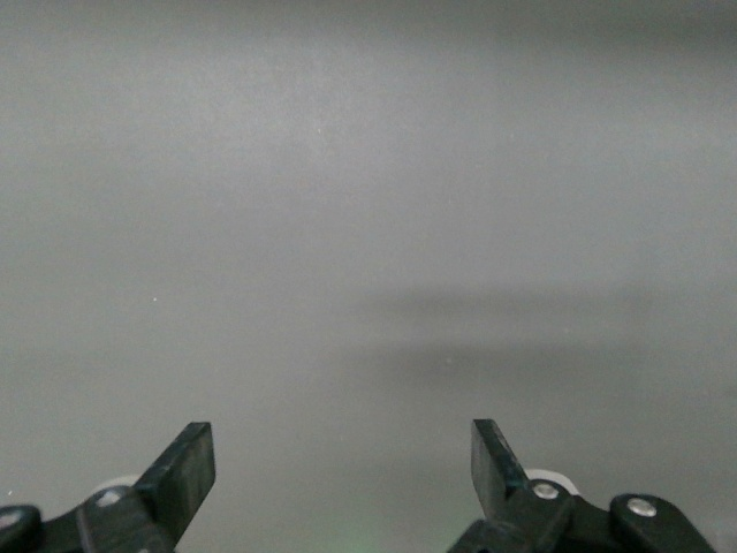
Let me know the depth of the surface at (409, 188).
About 54.0 cm
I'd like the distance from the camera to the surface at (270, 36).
About 50.7 cm
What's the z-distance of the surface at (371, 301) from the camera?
About 57.1 cm
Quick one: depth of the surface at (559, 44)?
About 50.4 cm
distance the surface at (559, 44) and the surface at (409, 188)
About 23.3 cm
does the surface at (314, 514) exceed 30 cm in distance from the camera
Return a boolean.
True
